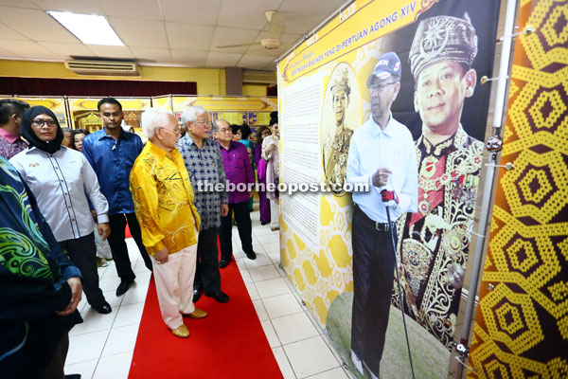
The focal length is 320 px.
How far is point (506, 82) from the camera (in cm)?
115.4
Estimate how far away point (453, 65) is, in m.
1.279
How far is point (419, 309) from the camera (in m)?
1.510
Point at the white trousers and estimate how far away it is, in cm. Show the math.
Location: (175, 285)
Edges: (170, 328), (181, 249)
Apparent size = √((181 − 170)² + (328 − 249)²) = 80 px
Actual size ≈ 59.5 cm
Depth = focal length × actual size ÷ apparent size = 320 × 59.5 ÷ 80 = 238.0 cm
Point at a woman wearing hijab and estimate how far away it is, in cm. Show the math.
Location: (65, 195)
Edges: (31, 108), (109, 311)
Apparent size = √((109 − 31)² + (311 − 108)²) = 217 px
Actual size ≈ 159.1 cm
Depth = focal length × actual size ÷ apparent size = 320 × 159.1 ÷ 217 = 234.6 cm
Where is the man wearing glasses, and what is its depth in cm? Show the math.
Location: (168, 218)
Edges: (154, 108), (181, 337)
Apparent size = √((181 − 154)² + (337 − 108)²) = 231 px
Actual size ≈ 158.5 cm
Depth = focal length × actual size ÷ apparent size = 320 × 158.5 ÷ 231 = 219.6 cm
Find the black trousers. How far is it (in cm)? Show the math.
Location: (85, 265)
Edges: (77, 238), (98, 305)
Apparent size = √((98 − 77)² + (305 − 238)²) = 70 px
Actual size ≈ 56.4 cm
Depth = focal length × actual size ÷ apparent size = 320 × 56.4 ÷ 70 = 257.8 cm
